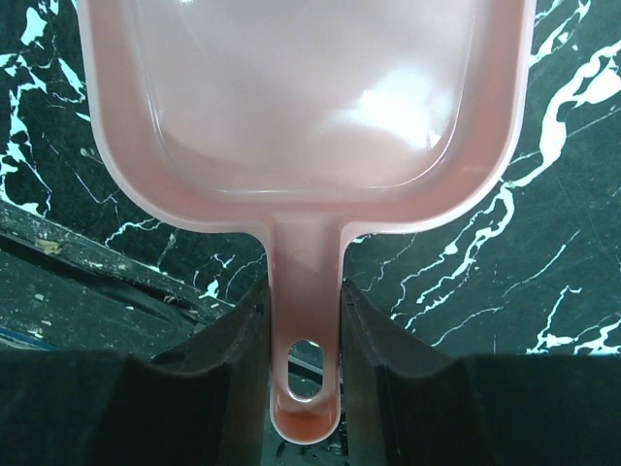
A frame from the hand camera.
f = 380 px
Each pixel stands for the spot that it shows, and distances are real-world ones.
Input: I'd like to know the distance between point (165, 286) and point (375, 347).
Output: 17.4 cm.
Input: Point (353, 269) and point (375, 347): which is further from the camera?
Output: Point (353, 269).
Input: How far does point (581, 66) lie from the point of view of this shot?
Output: 15.8 cm.
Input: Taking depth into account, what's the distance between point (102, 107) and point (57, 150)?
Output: 7.5 cm.
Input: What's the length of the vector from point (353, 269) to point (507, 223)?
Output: 8.5 cm.
